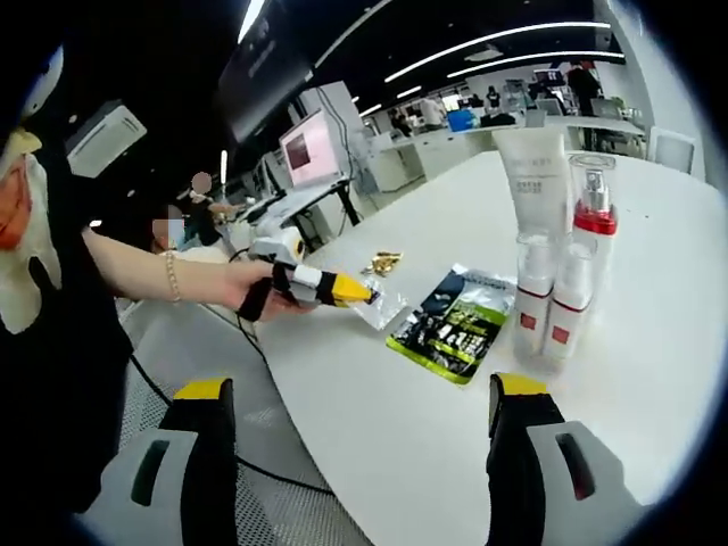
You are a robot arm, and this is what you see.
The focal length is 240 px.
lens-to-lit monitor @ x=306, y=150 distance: 29.8 inches
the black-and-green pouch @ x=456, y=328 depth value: 9.7 inches
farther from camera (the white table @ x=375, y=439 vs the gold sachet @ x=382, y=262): The gold sachet
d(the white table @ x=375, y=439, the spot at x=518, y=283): 7.0 inches
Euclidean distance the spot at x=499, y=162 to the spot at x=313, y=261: 30.0 inches
